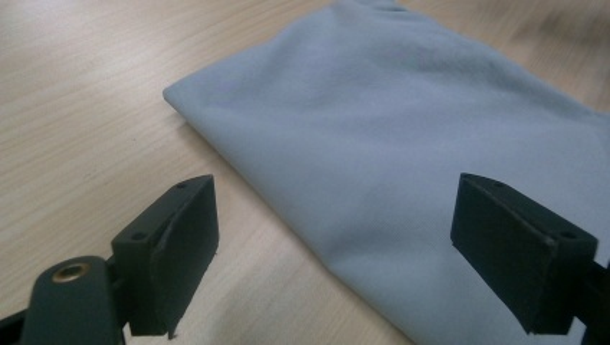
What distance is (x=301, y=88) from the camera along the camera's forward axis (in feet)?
0.61

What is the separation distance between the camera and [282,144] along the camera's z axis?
16.4 centimetres

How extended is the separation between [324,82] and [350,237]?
0.10m

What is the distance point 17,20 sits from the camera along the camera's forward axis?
223 millimetres

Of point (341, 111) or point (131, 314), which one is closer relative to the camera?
point (131, 314)

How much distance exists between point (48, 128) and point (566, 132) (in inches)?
11.55

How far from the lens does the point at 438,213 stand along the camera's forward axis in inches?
5.74

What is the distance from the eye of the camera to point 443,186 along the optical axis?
153mm

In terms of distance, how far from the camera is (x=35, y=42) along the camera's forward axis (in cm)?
21.1

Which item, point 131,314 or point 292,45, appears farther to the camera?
point 292,45

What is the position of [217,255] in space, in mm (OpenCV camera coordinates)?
(-39, 37, 139)

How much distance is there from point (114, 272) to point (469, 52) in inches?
8.29

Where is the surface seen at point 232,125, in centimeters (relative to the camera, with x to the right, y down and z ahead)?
(-3.9, -2.5, 16.9)

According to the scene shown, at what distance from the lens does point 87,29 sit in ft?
0.74

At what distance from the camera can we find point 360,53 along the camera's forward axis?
197 mm

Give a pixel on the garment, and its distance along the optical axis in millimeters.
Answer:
(402, 135), 175 millimeters

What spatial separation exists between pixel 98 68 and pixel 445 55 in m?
0.22

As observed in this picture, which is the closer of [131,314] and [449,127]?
[131,314]
